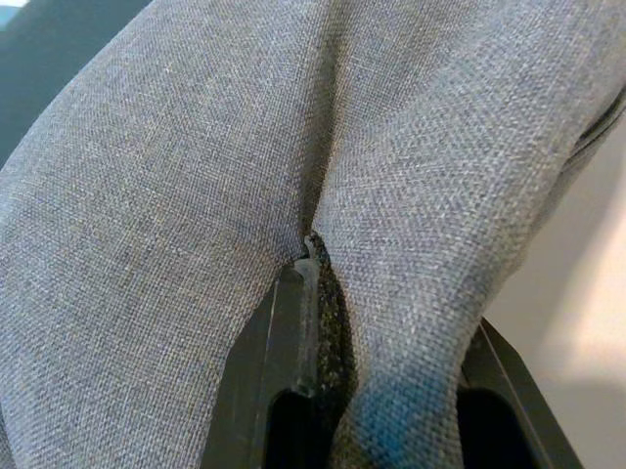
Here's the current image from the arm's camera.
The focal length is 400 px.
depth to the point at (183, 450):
7.8 centimeters
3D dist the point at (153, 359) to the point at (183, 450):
1.9 centimeters
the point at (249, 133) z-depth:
10.3 centimeters
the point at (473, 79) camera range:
8.0 centimeters
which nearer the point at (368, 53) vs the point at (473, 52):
The point at (473, 52)
